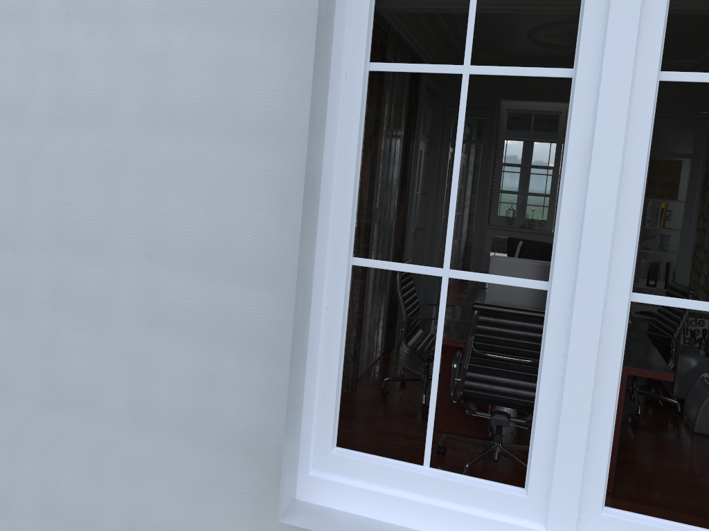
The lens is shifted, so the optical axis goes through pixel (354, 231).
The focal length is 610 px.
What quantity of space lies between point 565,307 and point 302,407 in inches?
31.0

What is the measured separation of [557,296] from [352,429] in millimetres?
2743

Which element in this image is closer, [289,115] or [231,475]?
[289,115]

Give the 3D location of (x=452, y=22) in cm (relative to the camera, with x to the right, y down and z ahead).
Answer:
(82, -176, 515)

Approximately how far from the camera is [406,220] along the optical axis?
590 centimetres

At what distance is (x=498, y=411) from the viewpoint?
3.57 metres

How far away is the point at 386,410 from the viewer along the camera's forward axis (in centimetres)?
438

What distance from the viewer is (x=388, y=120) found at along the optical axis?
197 inches

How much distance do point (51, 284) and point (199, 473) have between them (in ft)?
2.79

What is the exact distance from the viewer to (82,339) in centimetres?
217

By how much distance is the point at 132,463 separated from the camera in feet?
7.01

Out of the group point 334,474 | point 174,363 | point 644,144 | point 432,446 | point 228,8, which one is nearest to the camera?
point 644,144

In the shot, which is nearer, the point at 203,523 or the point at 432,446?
the point at 203,523

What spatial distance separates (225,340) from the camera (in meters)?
2.00

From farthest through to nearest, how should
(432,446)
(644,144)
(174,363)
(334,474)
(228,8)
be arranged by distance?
(432,446) > (174,363) > (228,8) > (334,474) > (644,144)

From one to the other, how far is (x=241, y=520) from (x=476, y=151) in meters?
9.43

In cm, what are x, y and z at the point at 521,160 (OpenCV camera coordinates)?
(199, -85, 731)

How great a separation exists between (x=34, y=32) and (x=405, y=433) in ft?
10.2

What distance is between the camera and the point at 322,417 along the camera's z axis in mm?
1781

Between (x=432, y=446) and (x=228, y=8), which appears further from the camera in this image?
(x=432, y=446)

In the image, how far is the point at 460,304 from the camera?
471 centimetres

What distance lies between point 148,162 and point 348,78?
30.7 inches

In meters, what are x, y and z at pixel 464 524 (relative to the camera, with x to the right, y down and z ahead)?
(0.30, 0.80, 1.66)
